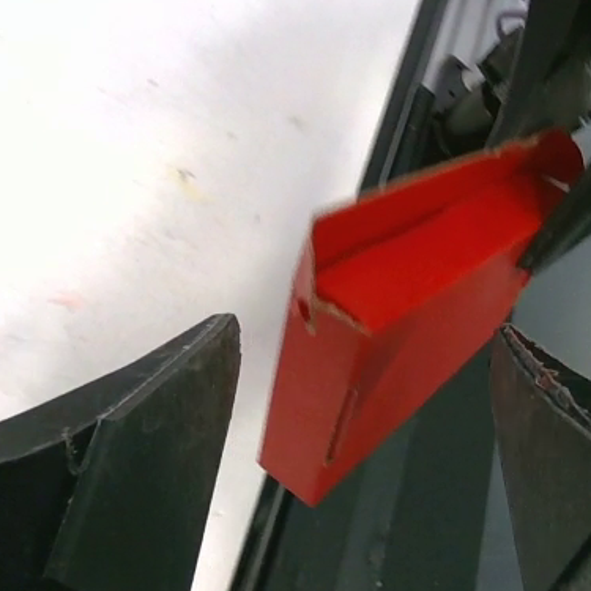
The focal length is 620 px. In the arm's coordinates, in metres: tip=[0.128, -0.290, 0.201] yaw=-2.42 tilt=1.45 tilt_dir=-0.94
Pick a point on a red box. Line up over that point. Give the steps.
Red box: pixel (408, 278)
Where the gripper would land: (342, 345)
Offset right in the picture: about 0.016 m
Offset up in the picture: about 0.021 m
Picture right, in the arm's axes = (cos(yaw), sin(yaw)) = (cos(-2.42), sin(-2.42)) = (-0.751, -0.661)
Picture up, in the arm's axes = (-sin(yaw), cos(yaw)) = (0.661, -0.751)
Move = offset right * picture right + offset up * picture up = 0.016 * (-0.751, -0.661) + 0.021 * (0.661, -0.751) = (0.002, -0.026) m
Goal = tip + move = (0.128, -0.290) + (0.002, -0.026) = (0.130, -0.316) m
Distance to move = sqrt(0.002^2 + (-0.026)^2) = 0.026 m
Lined up to begin with (within 0.02 m)? 0.026 >= 0.02, so no
